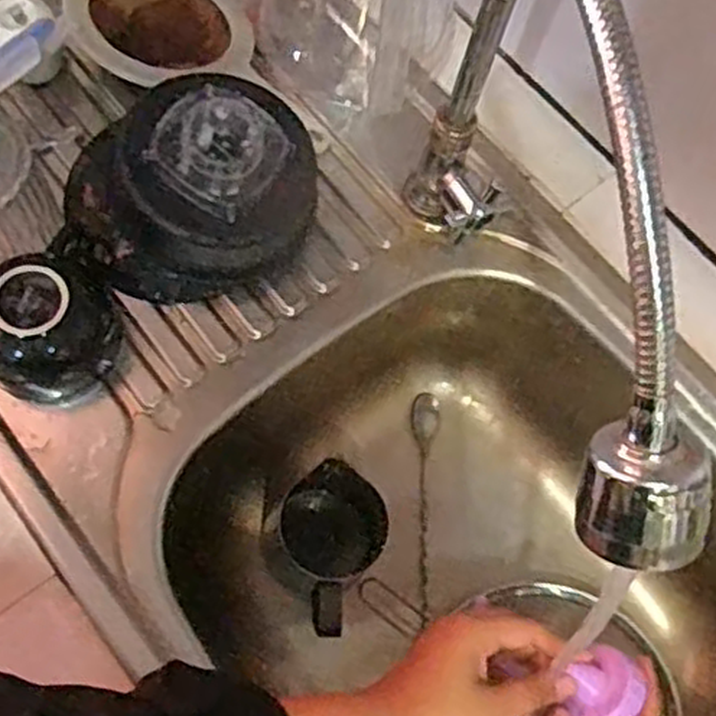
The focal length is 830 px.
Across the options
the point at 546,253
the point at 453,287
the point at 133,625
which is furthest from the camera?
the point at 453,287

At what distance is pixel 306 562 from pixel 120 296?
231 mm

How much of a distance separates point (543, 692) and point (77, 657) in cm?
28.1

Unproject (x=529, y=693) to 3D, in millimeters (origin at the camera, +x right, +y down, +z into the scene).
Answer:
(103, 202, 500)

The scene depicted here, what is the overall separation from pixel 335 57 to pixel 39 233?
0.256 meters

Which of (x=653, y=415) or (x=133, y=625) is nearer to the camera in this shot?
(x=653, y=415)

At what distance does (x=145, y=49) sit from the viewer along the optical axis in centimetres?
64.4

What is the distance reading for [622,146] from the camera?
12.81 inches

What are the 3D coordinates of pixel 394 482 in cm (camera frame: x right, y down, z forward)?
(3.1, 10.5, 70.1)

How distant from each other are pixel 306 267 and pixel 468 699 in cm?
30.6

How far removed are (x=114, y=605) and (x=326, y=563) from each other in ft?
0.532

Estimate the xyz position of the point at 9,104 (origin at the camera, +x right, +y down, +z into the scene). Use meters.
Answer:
(-0.257, -0.186, 0.609)

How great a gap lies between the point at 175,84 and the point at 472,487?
0.397 m

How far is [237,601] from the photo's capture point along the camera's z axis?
0.638 m

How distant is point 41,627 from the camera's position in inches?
19.14

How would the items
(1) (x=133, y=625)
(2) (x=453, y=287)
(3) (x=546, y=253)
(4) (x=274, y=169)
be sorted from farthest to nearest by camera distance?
(2) (x=453, y=287), (3) (x=546, y=253), (4) (x=274, y=169), (1) (x=133, y=625)

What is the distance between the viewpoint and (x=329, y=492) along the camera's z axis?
1.987 feet

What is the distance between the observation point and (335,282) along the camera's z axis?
0.601 metres

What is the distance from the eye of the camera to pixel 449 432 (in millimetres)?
716

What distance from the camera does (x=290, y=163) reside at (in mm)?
562

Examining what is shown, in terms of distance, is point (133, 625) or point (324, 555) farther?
point (324, 555)

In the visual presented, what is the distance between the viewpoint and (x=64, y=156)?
2.021ft
